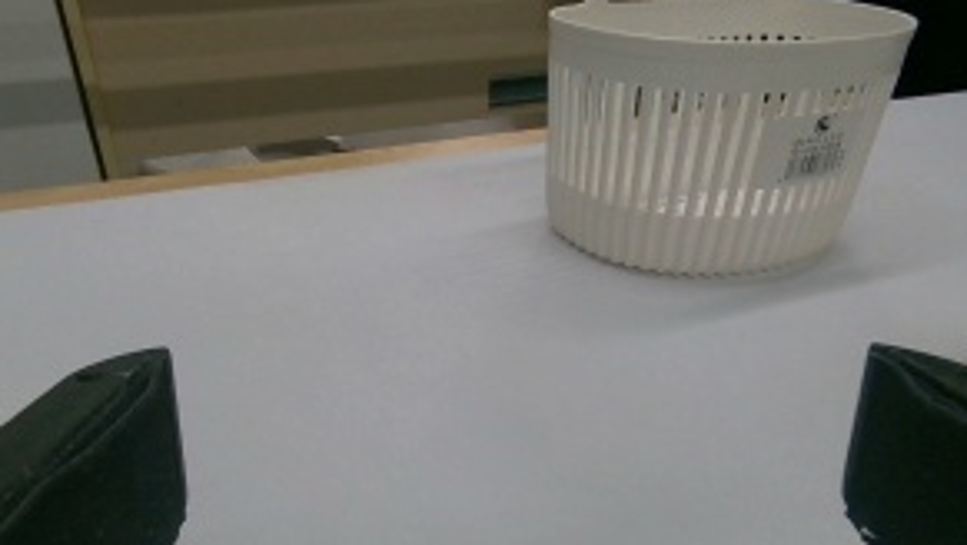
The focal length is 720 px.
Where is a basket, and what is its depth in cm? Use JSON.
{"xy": [729, 134], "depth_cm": 28.1}
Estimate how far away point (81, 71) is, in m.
1.264
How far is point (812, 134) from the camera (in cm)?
28.7
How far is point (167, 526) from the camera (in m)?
0.087
